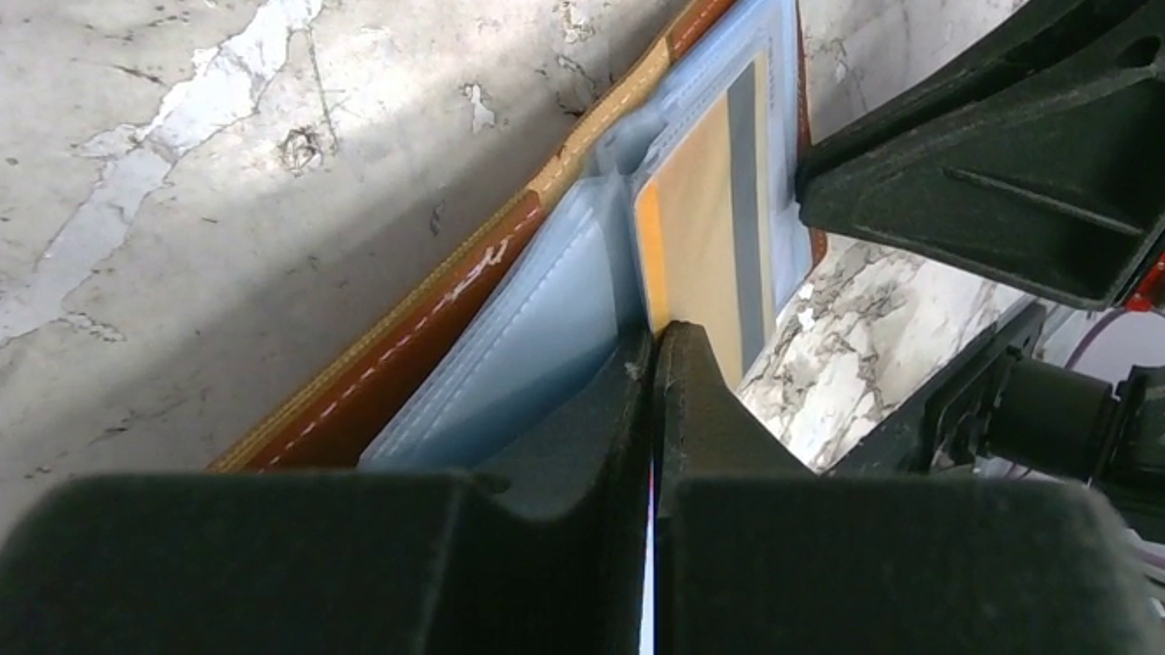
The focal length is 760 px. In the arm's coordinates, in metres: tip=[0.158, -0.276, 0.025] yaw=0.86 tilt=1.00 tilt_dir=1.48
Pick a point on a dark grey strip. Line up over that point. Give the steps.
Dark grey strip: at (743, 86)
Spot straight below the gripper: (589, 311)
Gap right in the picture ≈ 0.031 m
Gap up in the picture ≈ 0.045 m
Picture right, in the arm's axes = (cos(yaw), sin(yaw)) = (cos(0.86), sin(0.86)) = (0.652, 0.758)
Picture up, in the arm's axes = (-sin(yaw), cos(yaw)) = (-0.758, 0.652)
Move = gap right × picture right + gap up × picture up = 0.031 × (0.652, 0.758) + 0.045 × (-0.758, 0.652) = (-0.014, 0.053) m
Target = tip + move = (0.158, -0.276) + (-0.014, 0.053) = (0.144, -0.223) m
Length of the move = √((-0.014)² + 0.053²) = 0.055 m
Lined up before moving (within 0.02 m)? 0.055 ≥ 0.02, so no
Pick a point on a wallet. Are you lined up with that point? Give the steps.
Wallet: at (316, 435)
Spot straight below the gripper: (589, 311)
Gap right in the picture ≈ -0.066 m
Gap up in the picture ≈ 0.012 m (as if seen from straight overhead; perspective puts the point's pixel below the landing spot)
Picture right, in the arm's axes = (cos(yaw), sin(yaw)) = (cos(0.86), sin(0.86)) = (0.652, 0.758)
Picture up, in the arm's axes = (-sin(yaw), cos(yaw)) = (-0.758, 0.652)
Move = gap right × picture right + gap up × picture up = -0.066 × (0.652, 0.758) + 0.012 × (-0.758, 0.652) = (-0.052, -0.042) m
Target = tip + move = (0.158, -0.276) + (-0.052, -0.042) = (0.106, -0.318) m
Length of the move = √((-0.052)² + (-0.042)²) = 0.067 m
Lined up (within 0.02 m)? 0.067 ≥ 0.02, so no
